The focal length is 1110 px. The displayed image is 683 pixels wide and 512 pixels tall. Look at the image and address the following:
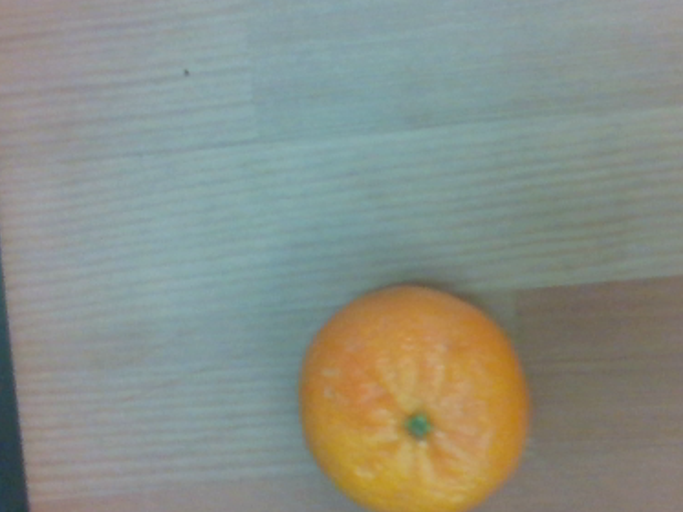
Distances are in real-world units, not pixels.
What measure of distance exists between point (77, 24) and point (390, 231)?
96 mm

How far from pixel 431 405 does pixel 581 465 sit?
56mm

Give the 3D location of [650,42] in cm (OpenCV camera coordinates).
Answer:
(7.7, -5.3, 27.4)

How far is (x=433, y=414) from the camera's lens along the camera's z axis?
0.797 ft

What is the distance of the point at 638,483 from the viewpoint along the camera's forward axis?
0.277 metres

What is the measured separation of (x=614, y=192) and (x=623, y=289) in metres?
0.024

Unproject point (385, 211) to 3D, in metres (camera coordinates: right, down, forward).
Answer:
(0.011, -0.011, 0.280)

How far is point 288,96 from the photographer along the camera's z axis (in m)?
0.281

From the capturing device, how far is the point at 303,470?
283mm

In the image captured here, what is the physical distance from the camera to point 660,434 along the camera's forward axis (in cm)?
27.6

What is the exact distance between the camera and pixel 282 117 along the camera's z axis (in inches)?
11.09

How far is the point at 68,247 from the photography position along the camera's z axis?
0.941 feet

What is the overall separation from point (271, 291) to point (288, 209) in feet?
0.070

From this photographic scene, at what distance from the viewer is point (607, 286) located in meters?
0.276

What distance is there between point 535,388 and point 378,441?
0.172ft

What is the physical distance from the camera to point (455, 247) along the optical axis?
27.9 centimetres

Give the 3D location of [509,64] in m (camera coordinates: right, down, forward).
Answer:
(0.042, -0.048, 0.277)
